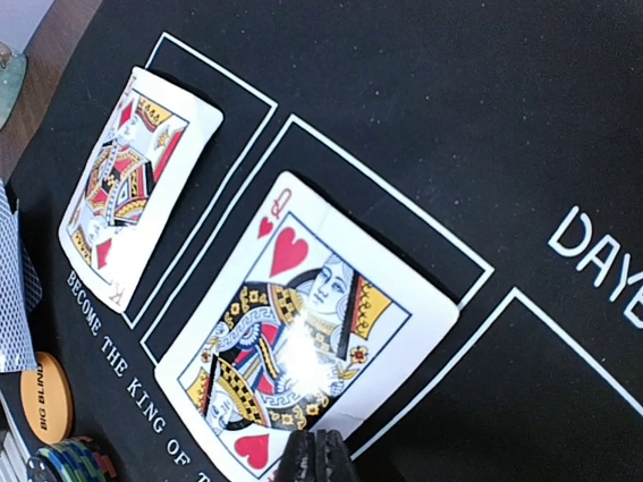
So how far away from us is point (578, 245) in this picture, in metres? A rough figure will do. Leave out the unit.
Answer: 0.08
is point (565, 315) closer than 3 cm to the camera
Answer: No.
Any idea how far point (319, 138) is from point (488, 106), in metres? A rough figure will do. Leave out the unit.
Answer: 0.05
